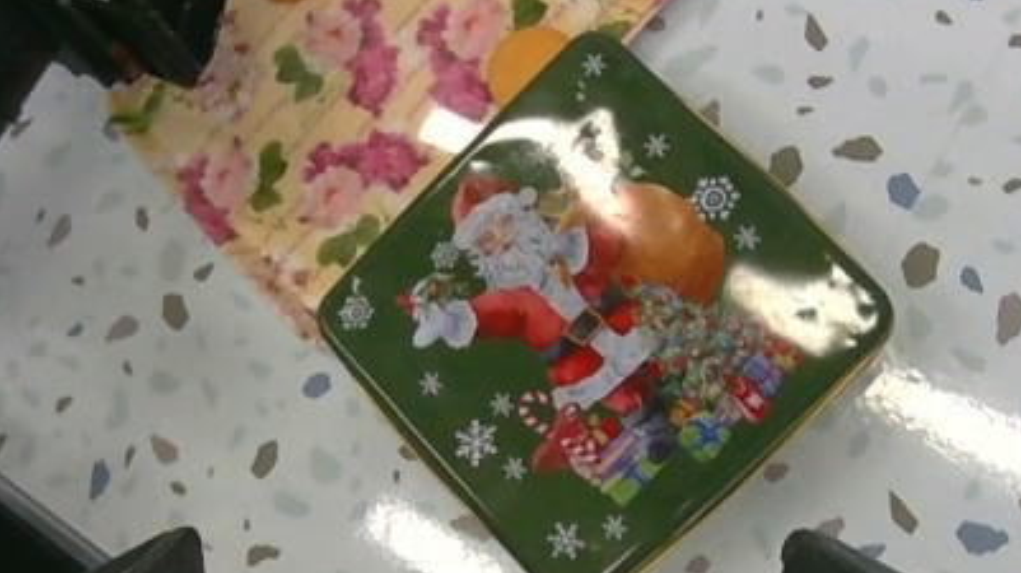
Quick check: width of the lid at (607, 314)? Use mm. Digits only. 166
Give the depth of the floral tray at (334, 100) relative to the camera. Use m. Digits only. 0.503
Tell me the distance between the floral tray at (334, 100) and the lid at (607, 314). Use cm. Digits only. 21.1
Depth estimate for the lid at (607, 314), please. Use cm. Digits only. 38.3
